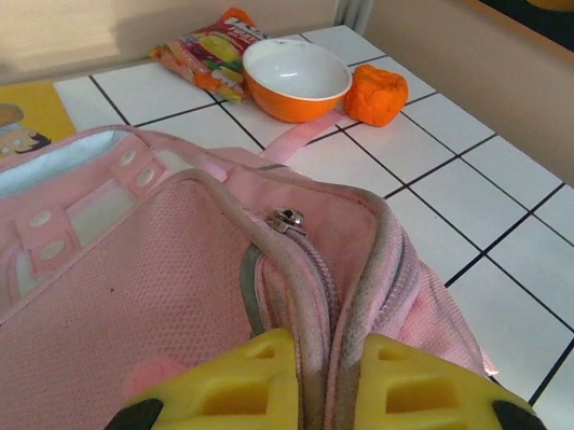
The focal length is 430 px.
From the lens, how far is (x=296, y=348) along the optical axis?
0.083 metres

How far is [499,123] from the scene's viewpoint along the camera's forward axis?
57.7cm

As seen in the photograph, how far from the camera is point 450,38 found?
591mm

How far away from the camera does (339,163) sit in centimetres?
44.1

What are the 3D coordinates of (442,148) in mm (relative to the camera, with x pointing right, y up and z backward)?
(185, 79, -494)

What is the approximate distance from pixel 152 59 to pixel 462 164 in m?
0.392

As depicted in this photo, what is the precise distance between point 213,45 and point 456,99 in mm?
361

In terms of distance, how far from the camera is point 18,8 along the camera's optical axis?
0.410 meters

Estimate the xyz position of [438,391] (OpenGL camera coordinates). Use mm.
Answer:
(23, -27, -65)

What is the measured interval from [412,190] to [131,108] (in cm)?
30.1

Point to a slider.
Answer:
(285, 223)

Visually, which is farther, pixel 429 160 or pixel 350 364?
pixel 429 160

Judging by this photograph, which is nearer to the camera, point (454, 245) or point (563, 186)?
point (454, 245)

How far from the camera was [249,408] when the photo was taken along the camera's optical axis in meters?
0.070

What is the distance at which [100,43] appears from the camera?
482mm

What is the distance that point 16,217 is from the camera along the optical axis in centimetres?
27.5

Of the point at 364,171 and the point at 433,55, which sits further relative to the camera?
the point at 433,55

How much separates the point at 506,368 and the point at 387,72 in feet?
1.090
